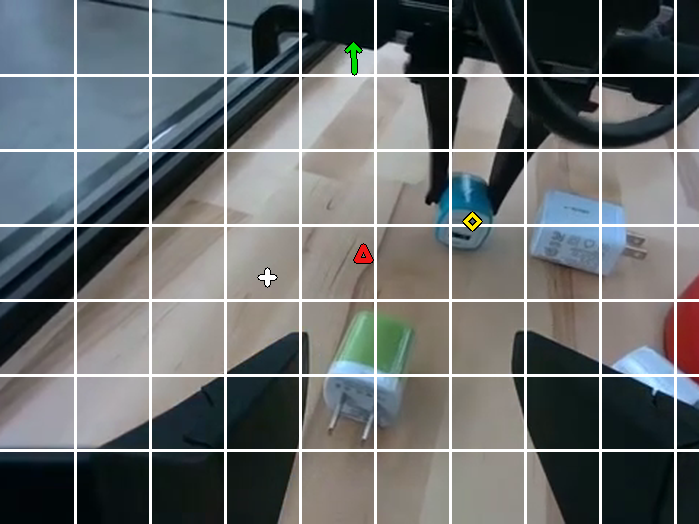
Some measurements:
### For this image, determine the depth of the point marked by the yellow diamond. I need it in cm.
25.0

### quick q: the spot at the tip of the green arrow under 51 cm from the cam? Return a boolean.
true

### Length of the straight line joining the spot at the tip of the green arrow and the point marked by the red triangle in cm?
10.6

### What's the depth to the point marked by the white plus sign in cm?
24.5

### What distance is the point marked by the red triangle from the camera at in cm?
26.1

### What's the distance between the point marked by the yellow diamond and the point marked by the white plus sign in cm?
11.2

